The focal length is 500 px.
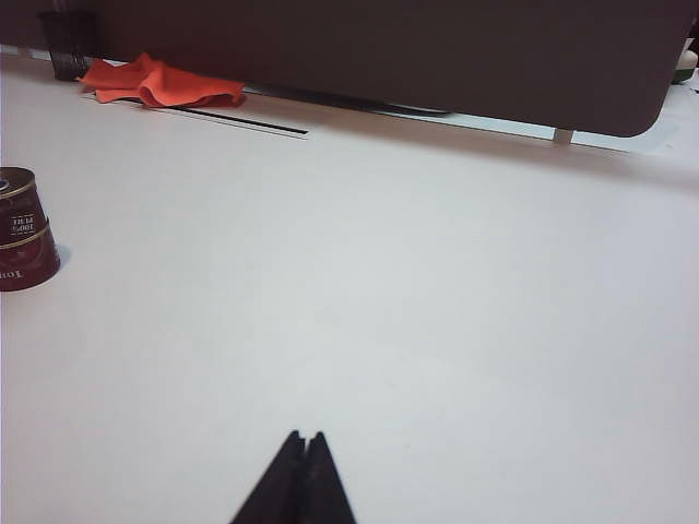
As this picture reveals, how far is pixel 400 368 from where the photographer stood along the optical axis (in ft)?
0.995

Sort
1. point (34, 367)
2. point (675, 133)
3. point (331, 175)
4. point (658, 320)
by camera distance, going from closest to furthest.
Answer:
point (34, 367) < point (658, 320) < point (331, 175) < point (675, 133)

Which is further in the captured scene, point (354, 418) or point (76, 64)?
point (76, 64)

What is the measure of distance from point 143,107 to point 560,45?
1.863 ft

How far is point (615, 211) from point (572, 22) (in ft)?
0.797

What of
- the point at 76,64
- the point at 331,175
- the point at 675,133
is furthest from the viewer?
the point at 76,64

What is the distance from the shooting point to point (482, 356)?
0.315m

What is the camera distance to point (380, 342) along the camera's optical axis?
1.058 feet

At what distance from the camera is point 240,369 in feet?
0.974

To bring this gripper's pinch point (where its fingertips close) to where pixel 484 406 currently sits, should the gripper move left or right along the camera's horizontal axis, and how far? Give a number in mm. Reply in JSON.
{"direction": "right", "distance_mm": 81}

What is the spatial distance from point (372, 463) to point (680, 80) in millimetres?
1090

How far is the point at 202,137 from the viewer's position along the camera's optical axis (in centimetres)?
63.1

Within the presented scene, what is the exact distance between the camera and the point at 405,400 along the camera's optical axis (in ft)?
0.927

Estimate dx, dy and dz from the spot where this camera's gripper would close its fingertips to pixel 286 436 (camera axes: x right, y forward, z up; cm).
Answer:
(-2.7, 16.3, -5.4)

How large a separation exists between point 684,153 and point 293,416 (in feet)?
2.099

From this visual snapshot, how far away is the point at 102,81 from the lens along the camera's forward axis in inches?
31.24

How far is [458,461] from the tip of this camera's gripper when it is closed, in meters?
0.178

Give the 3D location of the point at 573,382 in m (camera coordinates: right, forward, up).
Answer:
(0.131, 0.299, -0.073)

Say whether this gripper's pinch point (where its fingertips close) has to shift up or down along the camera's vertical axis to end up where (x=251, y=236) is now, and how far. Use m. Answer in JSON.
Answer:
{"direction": "up", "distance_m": 0.058}

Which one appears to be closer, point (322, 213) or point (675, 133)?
point (322, 213)

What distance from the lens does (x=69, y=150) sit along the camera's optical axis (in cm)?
57.4

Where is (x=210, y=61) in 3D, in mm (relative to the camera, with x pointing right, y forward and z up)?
(-233, 799, 318)

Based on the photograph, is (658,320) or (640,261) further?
(640,261)

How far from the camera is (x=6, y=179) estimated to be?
0.339m

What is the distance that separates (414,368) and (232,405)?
4.29 inches

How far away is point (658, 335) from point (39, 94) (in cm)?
85.7

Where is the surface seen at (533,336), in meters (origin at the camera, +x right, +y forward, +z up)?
(0.119, 0.333, -0.051)
